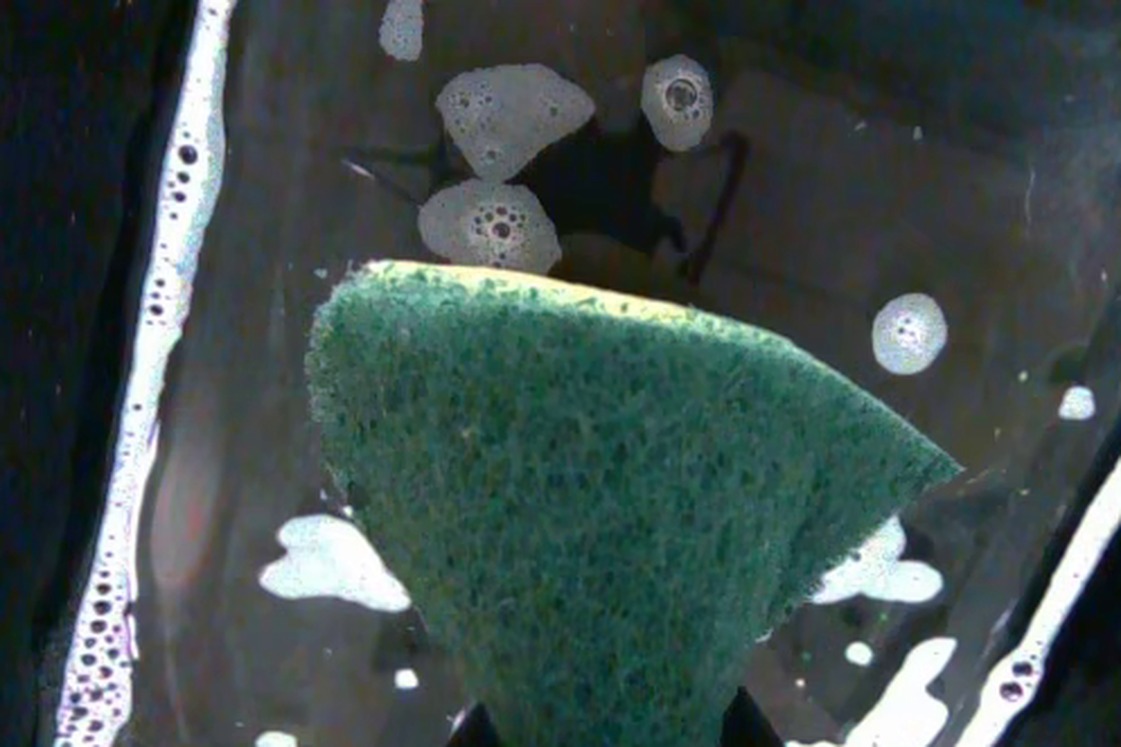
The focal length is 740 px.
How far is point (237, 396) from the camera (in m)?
0.12
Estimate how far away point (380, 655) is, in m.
0.14
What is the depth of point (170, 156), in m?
0.11
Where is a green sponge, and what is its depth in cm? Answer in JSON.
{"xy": [596, 538], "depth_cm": 6.6}
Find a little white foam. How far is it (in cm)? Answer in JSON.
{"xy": [330, 567], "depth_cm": 13.1}
